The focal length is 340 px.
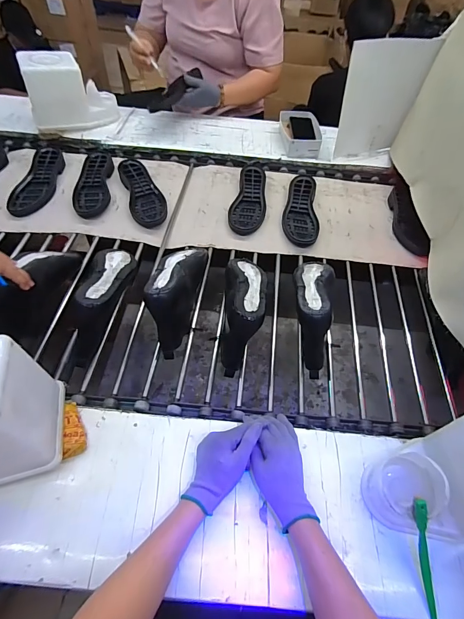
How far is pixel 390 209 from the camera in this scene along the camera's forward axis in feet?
3.202

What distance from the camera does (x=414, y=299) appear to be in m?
0.795

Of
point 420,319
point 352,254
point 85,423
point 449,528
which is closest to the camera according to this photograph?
point 449,528

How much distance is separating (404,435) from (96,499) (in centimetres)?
51.8

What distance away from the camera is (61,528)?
47.1cm

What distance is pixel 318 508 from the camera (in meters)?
0.490

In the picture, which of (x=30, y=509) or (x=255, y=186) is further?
(x=255, y=186)

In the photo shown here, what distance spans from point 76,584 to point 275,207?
0.891m

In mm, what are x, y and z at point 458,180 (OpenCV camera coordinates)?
(504, -286, 744)

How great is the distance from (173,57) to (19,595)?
1.849 m

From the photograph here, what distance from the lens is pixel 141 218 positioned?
0.913 metres

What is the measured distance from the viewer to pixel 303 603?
1.398 feet

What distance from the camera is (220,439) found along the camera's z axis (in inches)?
19.07

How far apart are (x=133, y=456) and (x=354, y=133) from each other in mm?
1063

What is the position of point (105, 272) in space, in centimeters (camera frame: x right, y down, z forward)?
(-25.4, -7.3, 69.0)

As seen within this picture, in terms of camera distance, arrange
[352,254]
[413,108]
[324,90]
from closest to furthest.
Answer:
[352,254] < [413,108] < [324,90]

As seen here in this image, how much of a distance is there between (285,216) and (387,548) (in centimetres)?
75.5

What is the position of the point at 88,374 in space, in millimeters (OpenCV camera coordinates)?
(-272, 123, 647)

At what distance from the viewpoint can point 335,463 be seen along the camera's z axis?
1.746 feet

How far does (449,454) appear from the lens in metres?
0.457

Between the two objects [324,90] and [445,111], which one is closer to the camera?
[445,111]

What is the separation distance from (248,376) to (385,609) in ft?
1.606
